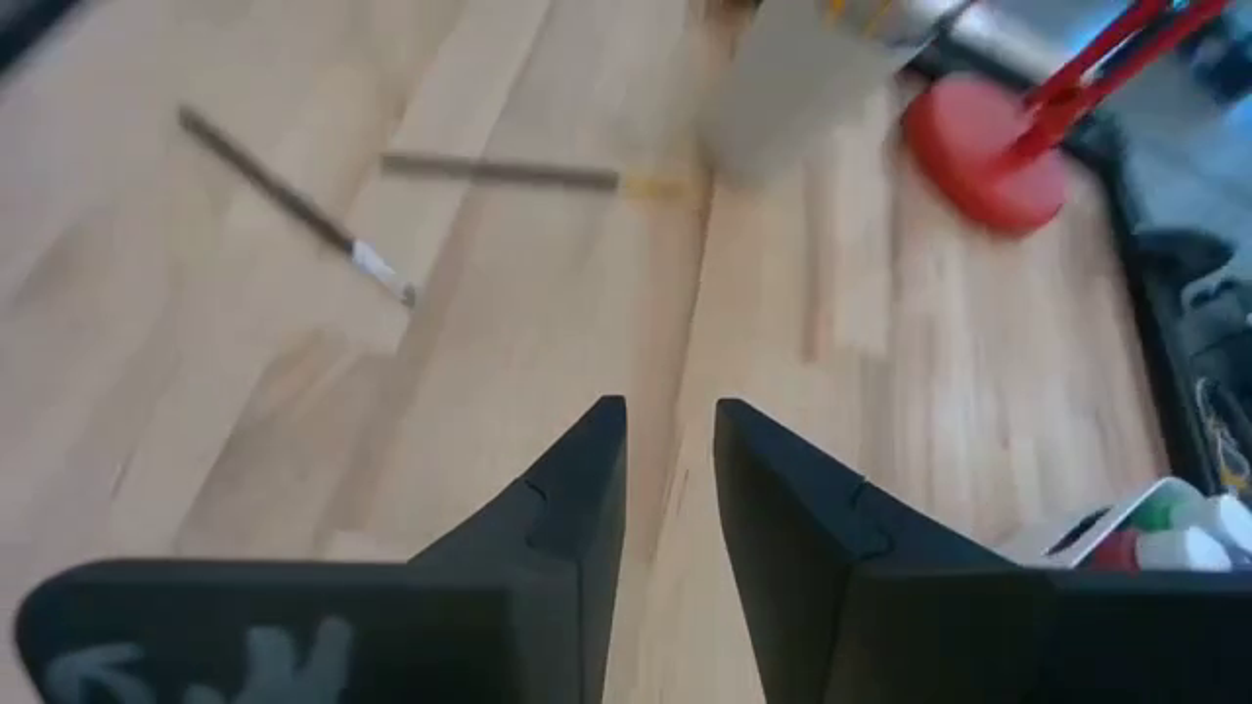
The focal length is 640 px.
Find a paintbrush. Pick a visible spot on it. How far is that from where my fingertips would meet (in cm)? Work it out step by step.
Where the fingertips would meet: at (682, 464), depth ≈ 10.9 cm
Paintbrush: at (298, 206), depth ≈ 29.7 cm
Forward = object depth − fingertip depth = 29.7 − 10.9 = 18.8 cm
Right of the fingertips ≈ -16.2 cm
Down from the fingertips ≈ -8.9 cm
Straight-line distance = √(forward² + right² + down²) = √(18.8² + (-16.2)² + (-8.9)²) = 26.4 cm
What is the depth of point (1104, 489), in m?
0.419
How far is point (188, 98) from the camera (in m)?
0.301
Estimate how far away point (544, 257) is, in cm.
33.6
